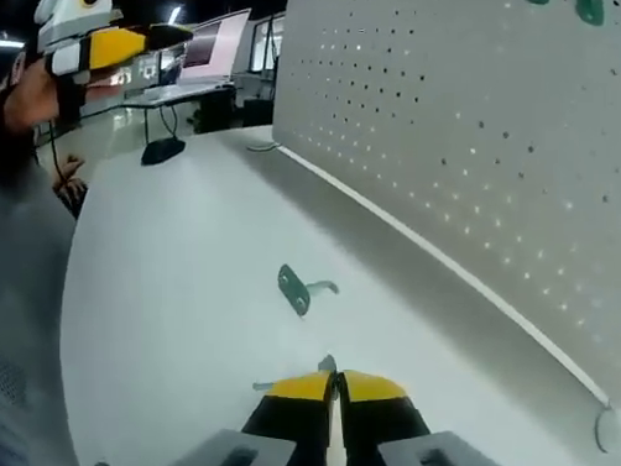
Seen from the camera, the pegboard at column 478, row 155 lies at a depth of 195 millimetres.
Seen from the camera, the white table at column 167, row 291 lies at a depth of 196 millimetres.
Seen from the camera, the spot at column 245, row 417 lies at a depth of 124 millimetres.
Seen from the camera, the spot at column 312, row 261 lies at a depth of 244 millimetres.
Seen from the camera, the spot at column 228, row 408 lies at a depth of 127 millimetres.
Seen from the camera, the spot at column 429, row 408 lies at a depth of 132 millimetres.
